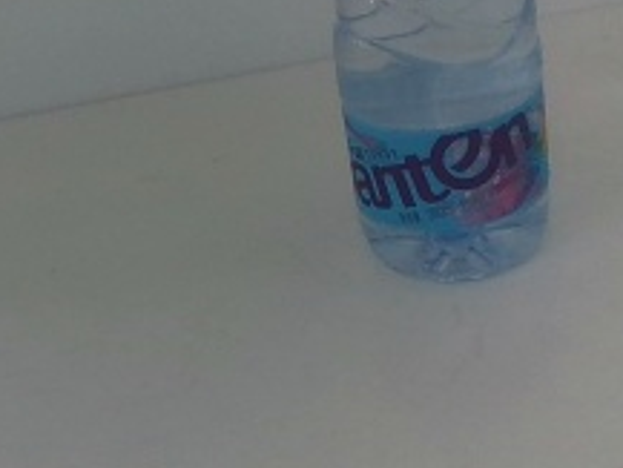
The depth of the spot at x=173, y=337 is 44.9 cm.
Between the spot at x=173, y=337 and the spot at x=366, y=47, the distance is 12.0 cm.
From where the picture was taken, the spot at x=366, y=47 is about 41.3 cm away.
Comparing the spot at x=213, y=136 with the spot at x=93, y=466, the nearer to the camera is the spot at x=93, y=466.
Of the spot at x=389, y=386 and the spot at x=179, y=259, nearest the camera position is the spot at x=389, y=386.
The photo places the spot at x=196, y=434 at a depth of 40.2 cm.
